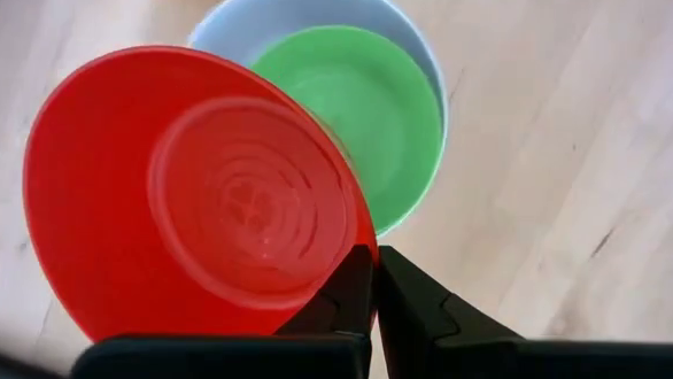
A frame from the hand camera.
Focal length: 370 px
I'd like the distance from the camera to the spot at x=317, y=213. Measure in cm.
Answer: ~13.6 centimetres
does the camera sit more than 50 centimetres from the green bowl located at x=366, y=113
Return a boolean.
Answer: false
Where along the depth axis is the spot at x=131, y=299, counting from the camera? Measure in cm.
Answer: ~13.6 centimetres
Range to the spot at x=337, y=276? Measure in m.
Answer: ~0.083 metres
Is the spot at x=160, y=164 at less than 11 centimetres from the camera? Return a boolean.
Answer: false
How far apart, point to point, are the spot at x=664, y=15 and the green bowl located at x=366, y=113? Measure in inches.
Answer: ~9.1 inches
